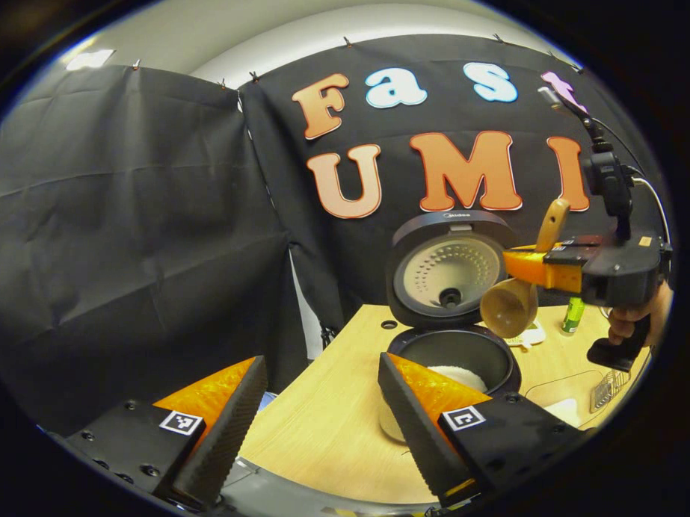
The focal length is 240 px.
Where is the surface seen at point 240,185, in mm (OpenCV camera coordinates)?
(-437, -356, 901)

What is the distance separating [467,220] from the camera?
302mm

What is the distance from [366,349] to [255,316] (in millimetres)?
506

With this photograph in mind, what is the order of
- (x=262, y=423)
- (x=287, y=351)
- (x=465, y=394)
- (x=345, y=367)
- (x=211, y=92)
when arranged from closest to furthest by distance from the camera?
(x=465, y=394)
(x=262, y=423)
(x=345, y=367)
(x=211, y=92)
(x=287, y=351)

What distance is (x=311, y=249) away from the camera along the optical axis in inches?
46.02

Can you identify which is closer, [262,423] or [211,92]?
[262,423]

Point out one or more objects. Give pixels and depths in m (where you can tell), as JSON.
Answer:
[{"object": "black rice cooker", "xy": [451, 351], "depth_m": 0.447}, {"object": "wooden spoon", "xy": [507, 308]}, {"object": "metal rack", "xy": [606, 390]}]

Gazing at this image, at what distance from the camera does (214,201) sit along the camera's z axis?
0.759 meters

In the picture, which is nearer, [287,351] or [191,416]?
[191,416]

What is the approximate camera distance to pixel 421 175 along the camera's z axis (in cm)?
78.4

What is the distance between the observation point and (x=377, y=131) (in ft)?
2.637

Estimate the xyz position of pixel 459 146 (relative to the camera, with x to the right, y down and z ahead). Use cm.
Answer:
(41.2, -43.4, 68.0)

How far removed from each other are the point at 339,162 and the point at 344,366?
0.856m

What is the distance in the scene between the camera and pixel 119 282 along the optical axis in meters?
0.402

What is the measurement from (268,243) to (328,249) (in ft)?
1.007

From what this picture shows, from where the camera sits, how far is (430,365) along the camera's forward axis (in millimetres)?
464

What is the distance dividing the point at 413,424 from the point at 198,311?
76.3 cm

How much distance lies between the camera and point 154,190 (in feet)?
1.713
